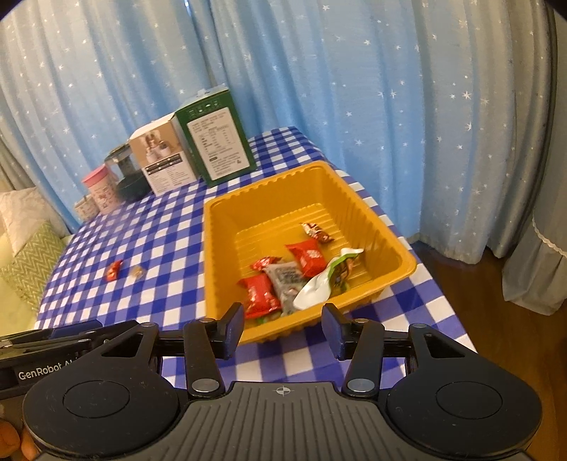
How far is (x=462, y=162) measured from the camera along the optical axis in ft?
2.584

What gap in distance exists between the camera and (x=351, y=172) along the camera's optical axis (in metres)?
0.951

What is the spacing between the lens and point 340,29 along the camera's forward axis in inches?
22.93

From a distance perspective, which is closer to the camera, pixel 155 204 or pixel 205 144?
pixel 205 144

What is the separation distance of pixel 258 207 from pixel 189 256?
0.147 meters

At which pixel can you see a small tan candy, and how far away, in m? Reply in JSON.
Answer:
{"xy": [137, 271], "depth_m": 0.436}

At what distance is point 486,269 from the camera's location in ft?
3.391

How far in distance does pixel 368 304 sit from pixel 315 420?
0.858 ft

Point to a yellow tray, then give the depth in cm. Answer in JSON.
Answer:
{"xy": [358, 199], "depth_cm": 32.9}

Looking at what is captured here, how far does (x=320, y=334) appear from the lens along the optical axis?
0.280 m

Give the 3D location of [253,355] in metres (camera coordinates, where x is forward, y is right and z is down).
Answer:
(0.282, -0.033, 0.125)

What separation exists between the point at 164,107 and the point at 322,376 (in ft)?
3.257

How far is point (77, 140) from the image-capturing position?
85.1 centimetres

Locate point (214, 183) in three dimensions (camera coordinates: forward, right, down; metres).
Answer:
(0.601, -0.161, -0.145)

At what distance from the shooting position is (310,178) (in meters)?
0.434

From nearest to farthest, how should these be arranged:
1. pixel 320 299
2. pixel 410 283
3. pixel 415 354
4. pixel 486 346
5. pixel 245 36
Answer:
1. pixel 415 354
2. pixel 320 299
3. pixel 410 283
4. pixel 245 36
5. pixel 486 346

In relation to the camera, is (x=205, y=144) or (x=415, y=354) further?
(x=205, y=144)

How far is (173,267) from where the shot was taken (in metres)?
0.435

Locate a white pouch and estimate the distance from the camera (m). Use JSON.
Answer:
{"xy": [315, 289], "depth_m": 0.278}

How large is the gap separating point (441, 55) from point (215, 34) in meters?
0.717

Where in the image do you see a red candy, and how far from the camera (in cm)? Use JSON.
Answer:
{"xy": [114, 270], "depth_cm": 45.7}
